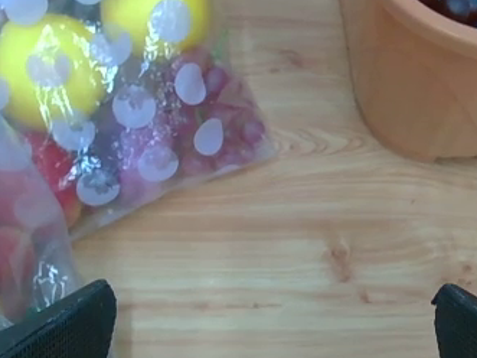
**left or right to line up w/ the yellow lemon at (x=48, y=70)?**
Left, no doubt.

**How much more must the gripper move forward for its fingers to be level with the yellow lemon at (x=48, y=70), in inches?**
8 in in the pointing direction.

